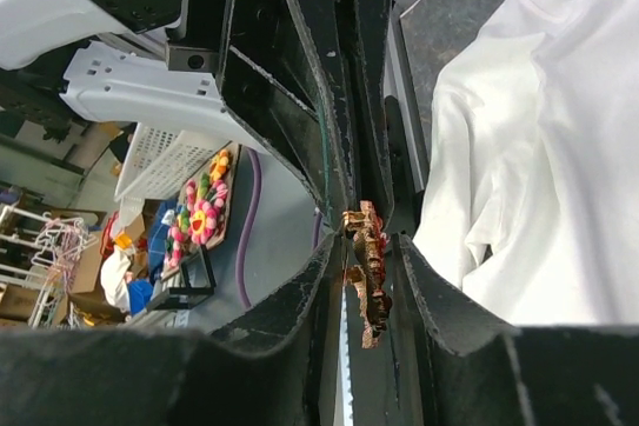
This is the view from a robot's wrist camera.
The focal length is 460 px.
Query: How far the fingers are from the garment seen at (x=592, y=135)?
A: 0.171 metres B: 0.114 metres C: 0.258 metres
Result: C
